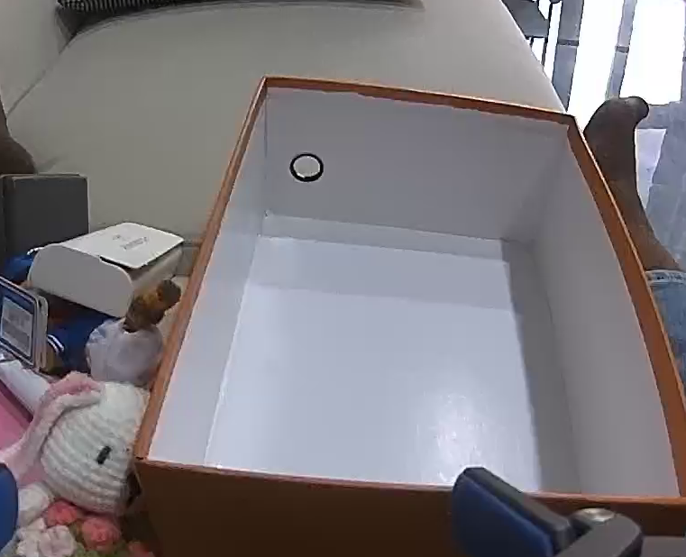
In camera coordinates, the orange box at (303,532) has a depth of 238 millimetres.
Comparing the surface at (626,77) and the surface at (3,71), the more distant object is the surface at (626,77).
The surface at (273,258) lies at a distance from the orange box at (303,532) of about 255 millimetres.
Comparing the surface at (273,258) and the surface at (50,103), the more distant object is the surface at (50,103).
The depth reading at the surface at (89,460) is 251 millimetres.
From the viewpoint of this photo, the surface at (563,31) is 2103 millimetres away.
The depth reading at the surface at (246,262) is 439 millimetres.
